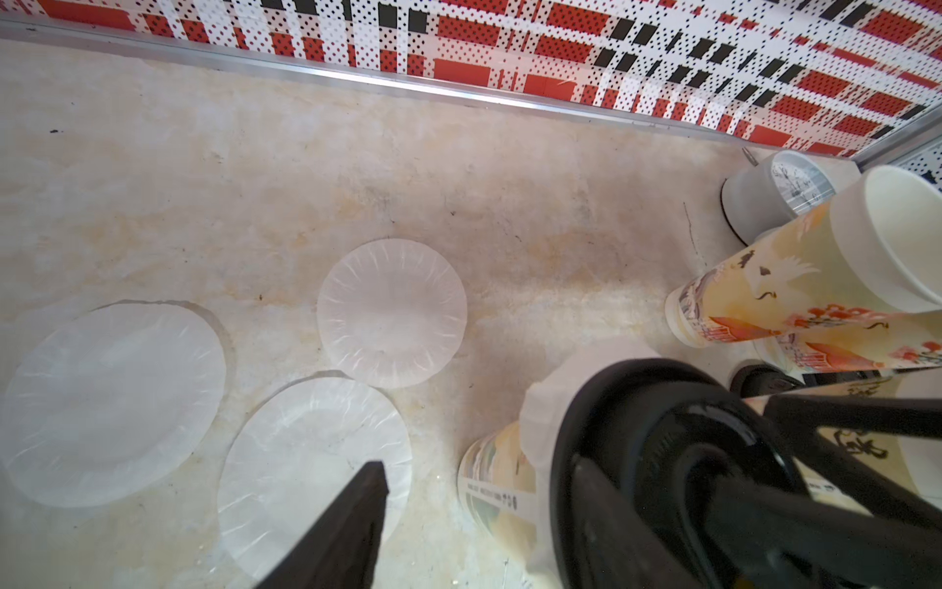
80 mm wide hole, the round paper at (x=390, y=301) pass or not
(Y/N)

N

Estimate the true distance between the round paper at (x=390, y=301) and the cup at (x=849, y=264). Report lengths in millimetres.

301 mm

